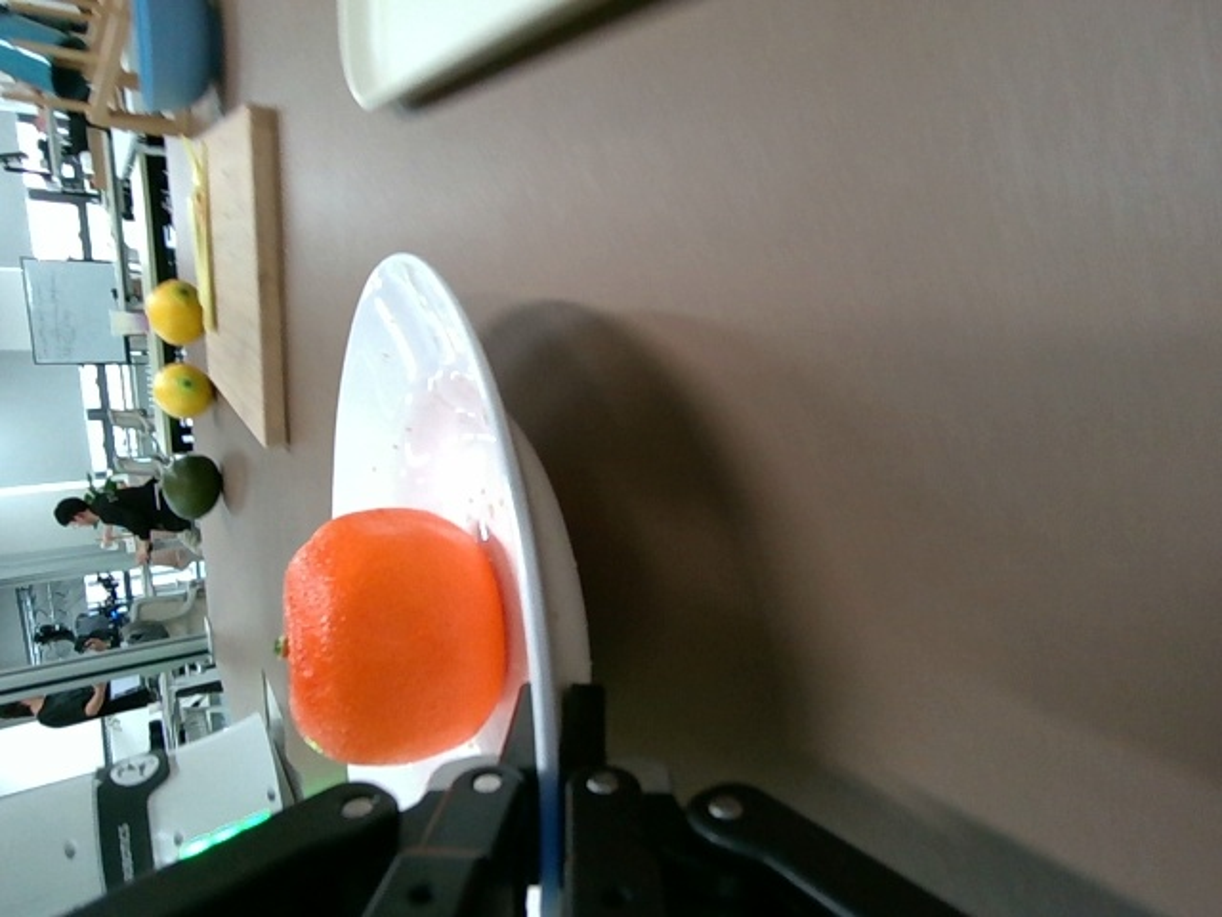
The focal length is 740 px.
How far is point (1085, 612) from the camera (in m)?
0.11
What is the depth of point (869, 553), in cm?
13.9
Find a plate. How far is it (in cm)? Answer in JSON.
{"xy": [426, 438], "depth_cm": 25.3}
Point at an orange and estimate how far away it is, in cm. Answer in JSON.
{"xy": [392, 597], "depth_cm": 19.1}
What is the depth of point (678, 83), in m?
0.17
